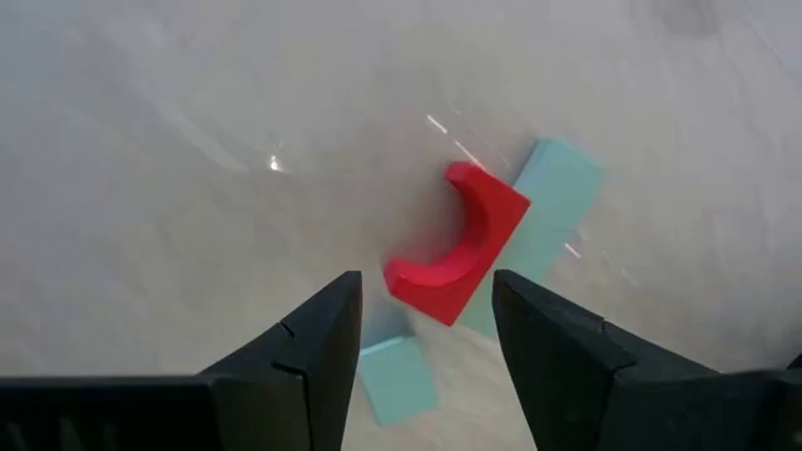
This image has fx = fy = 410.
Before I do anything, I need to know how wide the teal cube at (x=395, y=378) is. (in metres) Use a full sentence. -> To grasp the teal cube at (x=395, y=378), the gripper must open about 0.030m.
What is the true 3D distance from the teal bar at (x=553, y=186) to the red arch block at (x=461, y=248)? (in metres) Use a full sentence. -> Measured in 3D, the distance from the teal bar at (x=553, y=186) to the red arch block at (x=461, y=248) is 0.051m.
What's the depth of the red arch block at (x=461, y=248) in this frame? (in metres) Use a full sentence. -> The range from the camera to the red arch block at (x=461, y=248) is 0.185m.
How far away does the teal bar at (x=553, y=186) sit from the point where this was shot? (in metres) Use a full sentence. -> The teal bar at (x=553, y=186) sits 0.186m from the camera.
